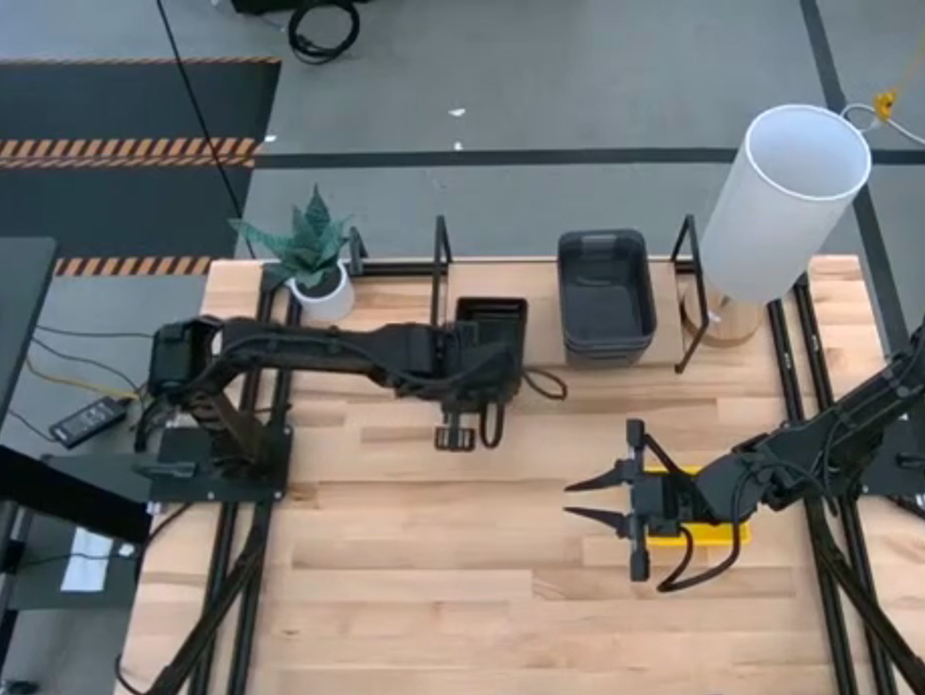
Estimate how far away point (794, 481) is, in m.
0.699
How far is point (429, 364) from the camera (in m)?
0.727
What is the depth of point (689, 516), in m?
0.707
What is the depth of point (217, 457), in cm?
88.6
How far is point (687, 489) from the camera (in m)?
0.714
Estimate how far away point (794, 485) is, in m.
0.698
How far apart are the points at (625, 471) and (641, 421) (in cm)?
6.1
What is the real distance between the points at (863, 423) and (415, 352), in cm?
49.0
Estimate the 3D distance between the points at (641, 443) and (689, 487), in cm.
7.2
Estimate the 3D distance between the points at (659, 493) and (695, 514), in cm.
7.6
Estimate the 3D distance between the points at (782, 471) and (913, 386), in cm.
15.8
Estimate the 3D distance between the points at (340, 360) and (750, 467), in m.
0.442
